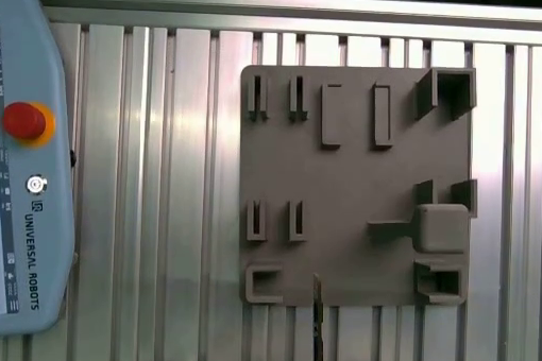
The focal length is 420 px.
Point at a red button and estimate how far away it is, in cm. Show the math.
Pixel: (22, 119)
Opposite edges: (23, 102), (23, 138)
Span in pixels = 138 - 102 = 36 px
True span ≈ 2.8 cm
Distance = focal length · true span / span in pixels = 420 · 2.8 / 36 = 32.7 cm
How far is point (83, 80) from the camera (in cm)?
37.6
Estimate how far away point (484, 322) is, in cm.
38.6
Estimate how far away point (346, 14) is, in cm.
38.7
